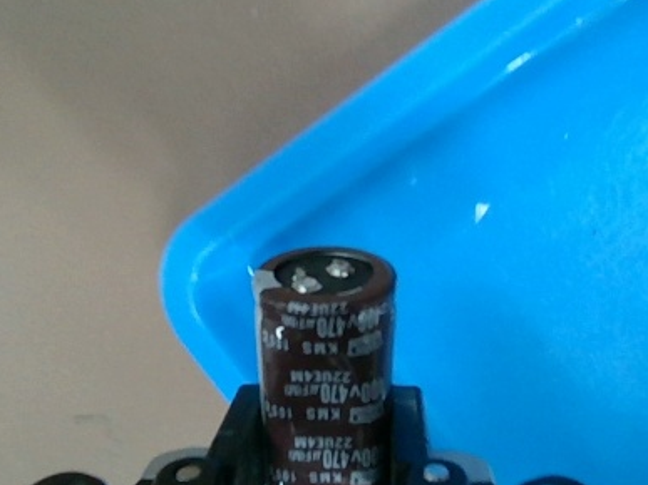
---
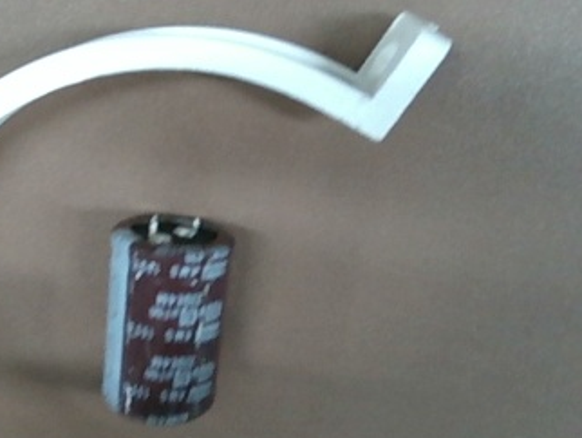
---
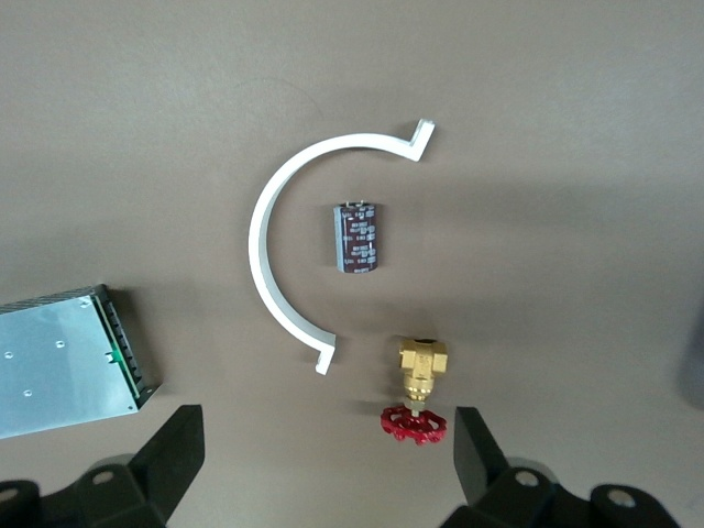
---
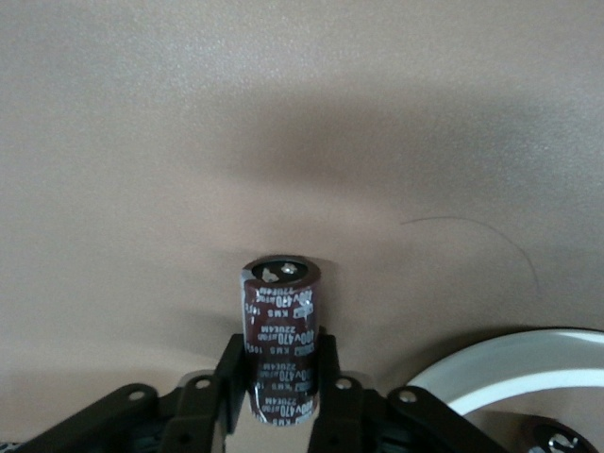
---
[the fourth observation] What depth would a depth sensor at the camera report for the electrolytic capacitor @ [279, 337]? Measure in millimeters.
About 132 millimetres.
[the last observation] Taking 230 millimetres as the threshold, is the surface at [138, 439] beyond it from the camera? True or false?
False
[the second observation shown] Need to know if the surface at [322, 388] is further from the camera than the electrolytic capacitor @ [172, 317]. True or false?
True
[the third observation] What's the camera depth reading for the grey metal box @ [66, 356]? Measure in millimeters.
Close to 312 millimetres.
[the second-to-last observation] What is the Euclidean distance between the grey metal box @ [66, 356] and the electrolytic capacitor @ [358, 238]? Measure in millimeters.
About 233 millimetres apart.
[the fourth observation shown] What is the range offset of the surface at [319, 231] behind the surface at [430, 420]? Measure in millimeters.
47 millimetres, approximately.
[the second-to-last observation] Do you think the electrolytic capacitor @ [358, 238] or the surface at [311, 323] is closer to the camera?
The electrolytic capacitor @ [358, 238] is nearer the lens.
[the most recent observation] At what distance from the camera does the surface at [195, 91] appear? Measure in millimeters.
It's about 131 millimetres away.
